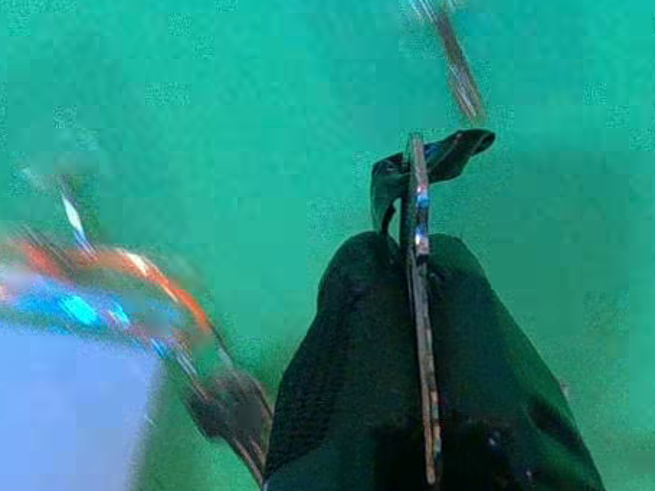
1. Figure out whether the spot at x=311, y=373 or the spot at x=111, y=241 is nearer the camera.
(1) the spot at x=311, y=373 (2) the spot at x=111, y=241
1
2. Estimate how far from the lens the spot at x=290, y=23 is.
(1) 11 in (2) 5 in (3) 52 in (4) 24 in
2
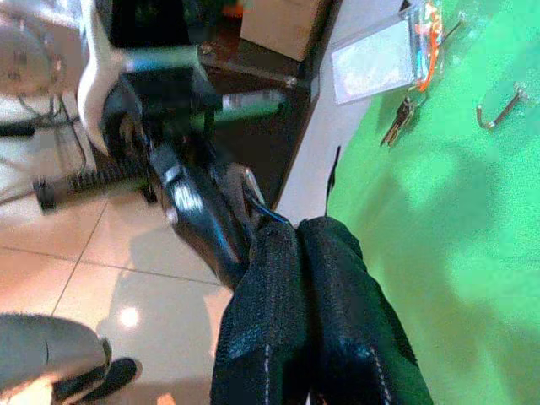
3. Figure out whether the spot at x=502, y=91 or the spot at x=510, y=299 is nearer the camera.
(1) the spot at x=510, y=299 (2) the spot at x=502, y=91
1
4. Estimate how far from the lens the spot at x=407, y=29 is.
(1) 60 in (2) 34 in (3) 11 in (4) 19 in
3
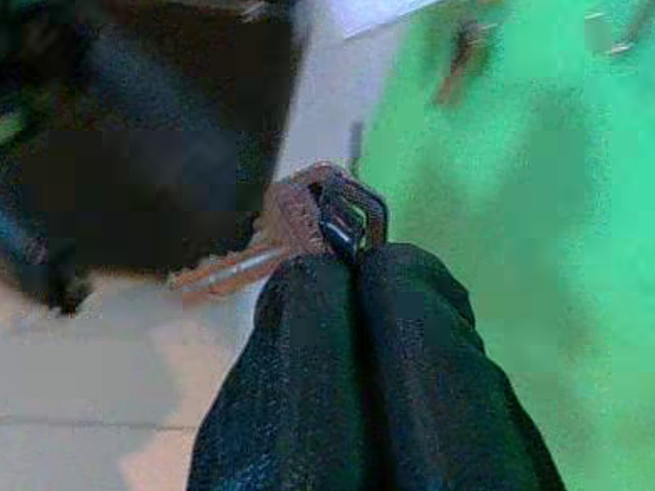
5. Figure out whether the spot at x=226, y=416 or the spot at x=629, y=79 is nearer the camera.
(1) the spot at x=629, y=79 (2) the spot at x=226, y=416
2
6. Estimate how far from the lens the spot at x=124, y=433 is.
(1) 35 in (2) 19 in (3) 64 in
1
